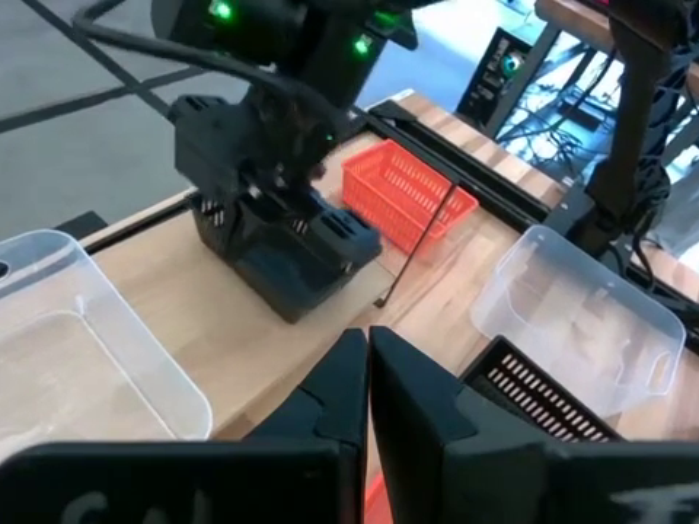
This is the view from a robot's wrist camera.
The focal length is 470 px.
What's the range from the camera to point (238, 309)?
Close to 43.0 cm.
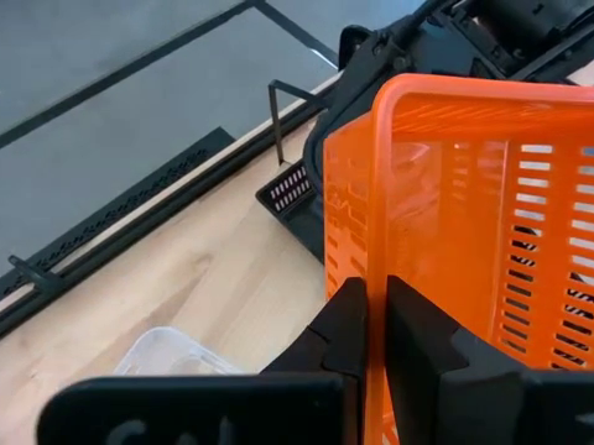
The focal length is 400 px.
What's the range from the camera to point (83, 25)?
Close to 214.8 cm.
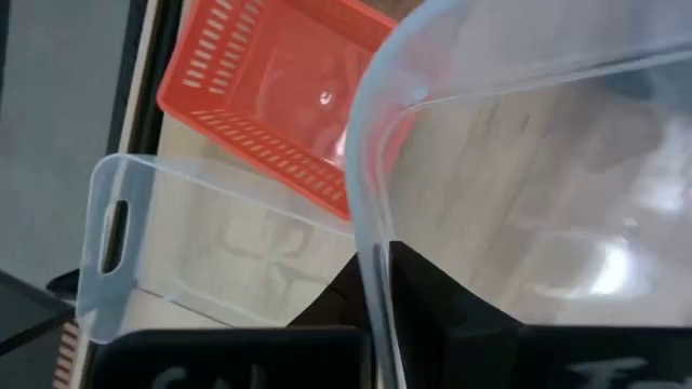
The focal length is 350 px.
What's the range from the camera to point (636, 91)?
Close to 26.0 cm.
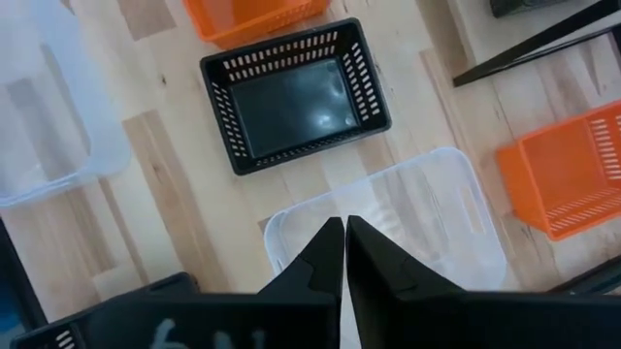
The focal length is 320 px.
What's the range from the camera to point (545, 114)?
Close to 37.9 cm.
